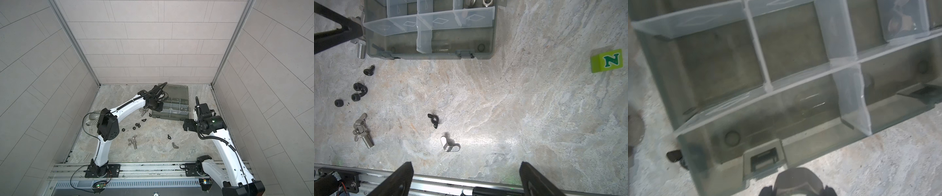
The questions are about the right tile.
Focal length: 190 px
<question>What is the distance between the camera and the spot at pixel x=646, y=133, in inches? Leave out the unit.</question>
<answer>7.3</answer>
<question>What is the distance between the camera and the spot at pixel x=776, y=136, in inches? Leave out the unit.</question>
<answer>8.2</answer>
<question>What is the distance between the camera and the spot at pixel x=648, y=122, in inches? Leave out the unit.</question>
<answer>7.3</answer>
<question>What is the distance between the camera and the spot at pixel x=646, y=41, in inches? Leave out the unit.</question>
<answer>5.3</answer>
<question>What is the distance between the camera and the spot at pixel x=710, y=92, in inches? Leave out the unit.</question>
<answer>7.4</answer>
